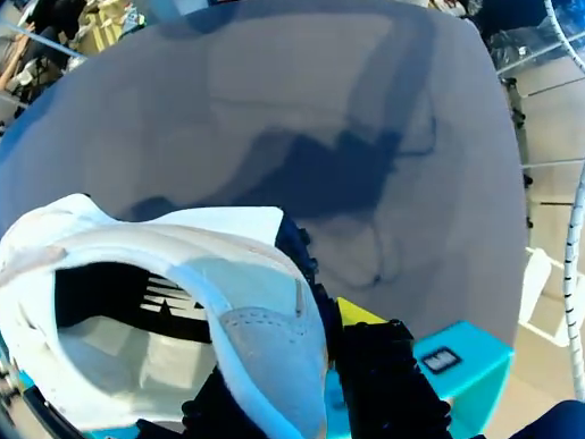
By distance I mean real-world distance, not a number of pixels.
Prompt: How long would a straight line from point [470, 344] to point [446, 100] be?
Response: 42.2 cm

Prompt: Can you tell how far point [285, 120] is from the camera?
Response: 30.6 cm

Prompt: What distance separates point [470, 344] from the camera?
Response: 27.2 cm

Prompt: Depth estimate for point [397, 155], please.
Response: 31.8 cm

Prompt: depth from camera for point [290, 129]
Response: 30.7 cm

